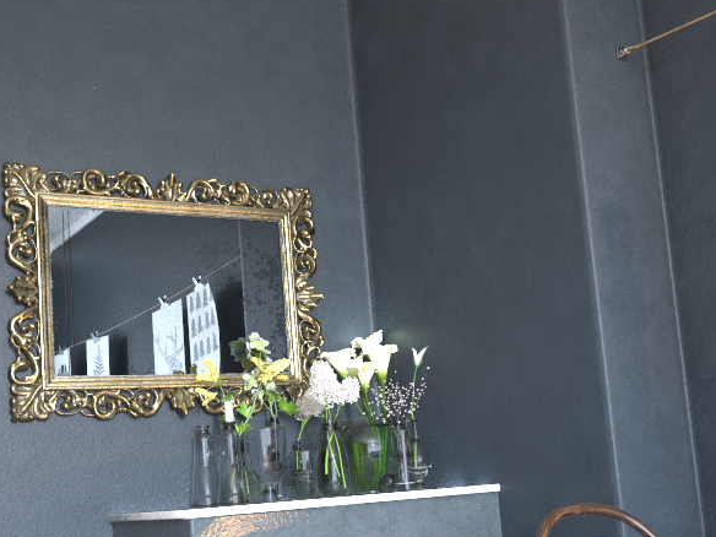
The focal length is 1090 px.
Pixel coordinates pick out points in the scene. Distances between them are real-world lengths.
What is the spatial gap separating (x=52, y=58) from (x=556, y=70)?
5.07ft

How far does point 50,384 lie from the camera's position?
124 inches

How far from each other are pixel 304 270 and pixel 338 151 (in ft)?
1.56

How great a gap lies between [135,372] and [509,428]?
115cm

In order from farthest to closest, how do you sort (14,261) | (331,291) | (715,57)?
(331,291)
(14,261)
(715,57)

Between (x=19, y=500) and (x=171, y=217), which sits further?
(x=171, y=217)

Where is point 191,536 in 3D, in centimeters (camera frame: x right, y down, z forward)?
(-42, 67, 269)

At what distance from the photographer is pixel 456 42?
3.48 m

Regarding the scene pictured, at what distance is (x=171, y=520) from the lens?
281 cm

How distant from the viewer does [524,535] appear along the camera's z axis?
310 centimetres

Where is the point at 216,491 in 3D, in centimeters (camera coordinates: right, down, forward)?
(-43, 68, 330)

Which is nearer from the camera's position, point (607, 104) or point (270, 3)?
point (607, 104)

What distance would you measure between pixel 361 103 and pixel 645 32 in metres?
1.12

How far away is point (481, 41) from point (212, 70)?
93 centimetres

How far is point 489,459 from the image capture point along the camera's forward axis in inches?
128

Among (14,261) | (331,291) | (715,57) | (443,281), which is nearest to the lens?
(715,57)

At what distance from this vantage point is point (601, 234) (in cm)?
296

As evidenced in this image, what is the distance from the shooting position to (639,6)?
3.23 meters

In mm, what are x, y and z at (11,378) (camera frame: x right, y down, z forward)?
(-997, 316, 3106)

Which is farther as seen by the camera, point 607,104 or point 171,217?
point 171,217

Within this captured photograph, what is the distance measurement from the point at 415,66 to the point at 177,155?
2.77ft

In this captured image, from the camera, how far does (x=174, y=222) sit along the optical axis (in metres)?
3.49

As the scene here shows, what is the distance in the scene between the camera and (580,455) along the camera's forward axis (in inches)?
115
